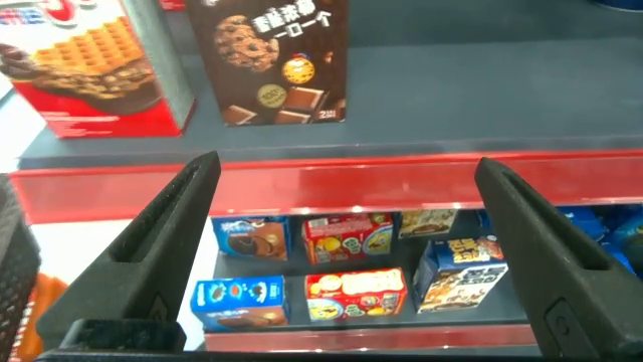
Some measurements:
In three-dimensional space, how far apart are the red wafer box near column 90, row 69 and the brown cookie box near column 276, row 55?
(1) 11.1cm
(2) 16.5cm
(1) 11.1cm
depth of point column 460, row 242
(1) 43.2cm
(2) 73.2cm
(1) 43.2cm
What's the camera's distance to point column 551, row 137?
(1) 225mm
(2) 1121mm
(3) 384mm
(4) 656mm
(1) 225mm
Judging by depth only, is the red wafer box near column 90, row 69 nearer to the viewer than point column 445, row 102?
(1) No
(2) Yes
(2) Yes
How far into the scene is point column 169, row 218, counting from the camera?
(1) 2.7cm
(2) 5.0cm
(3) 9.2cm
(3) 9.2cm
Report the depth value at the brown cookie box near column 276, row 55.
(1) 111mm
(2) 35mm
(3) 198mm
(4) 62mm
(3) 198mm
